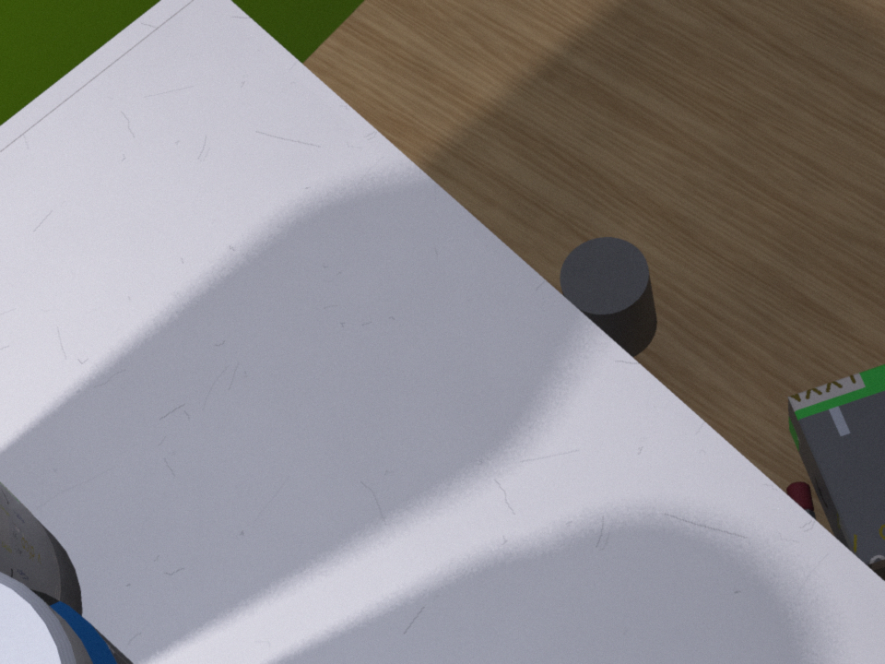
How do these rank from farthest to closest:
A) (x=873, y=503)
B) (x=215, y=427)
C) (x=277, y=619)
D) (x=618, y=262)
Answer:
(x=618, y=262) → (x=873, y=503) → (x=215, y=427) → (x=277, y=619)

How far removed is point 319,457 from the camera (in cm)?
45.7

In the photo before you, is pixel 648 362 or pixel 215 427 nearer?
pixel 215 427

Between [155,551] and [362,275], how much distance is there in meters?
0.092

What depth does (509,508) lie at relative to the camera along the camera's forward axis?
44.0 cm

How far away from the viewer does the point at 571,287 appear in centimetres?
69.2

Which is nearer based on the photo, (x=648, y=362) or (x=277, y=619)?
(x=277, y=619)

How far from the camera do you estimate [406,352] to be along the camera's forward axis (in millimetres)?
466

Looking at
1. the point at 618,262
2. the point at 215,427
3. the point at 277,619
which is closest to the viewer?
the point at 277,619

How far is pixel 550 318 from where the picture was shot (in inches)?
18.24

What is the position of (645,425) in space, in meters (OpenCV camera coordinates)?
(0.051, 0.023, 0.444)

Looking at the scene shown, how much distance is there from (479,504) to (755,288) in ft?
1.016

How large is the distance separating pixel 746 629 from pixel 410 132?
41.6 cm

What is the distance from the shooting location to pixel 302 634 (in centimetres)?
43.5

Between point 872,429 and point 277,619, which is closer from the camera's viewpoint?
point 277,619

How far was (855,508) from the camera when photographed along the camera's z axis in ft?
2.095

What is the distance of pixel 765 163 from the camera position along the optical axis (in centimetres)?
74.9

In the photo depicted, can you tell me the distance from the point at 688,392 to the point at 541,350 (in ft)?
0.846

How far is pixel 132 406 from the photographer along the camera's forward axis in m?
0.474

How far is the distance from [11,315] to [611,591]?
18.6 centimetres

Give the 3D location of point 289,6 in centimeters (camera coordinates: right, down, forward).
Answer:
(-11.7, -24.7, 135.8)

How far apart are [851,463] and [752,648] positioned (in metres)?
0.248

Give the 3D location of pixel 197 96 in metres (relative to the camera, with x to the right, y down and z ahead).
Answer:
(-0.071, -0.068, 0.520)
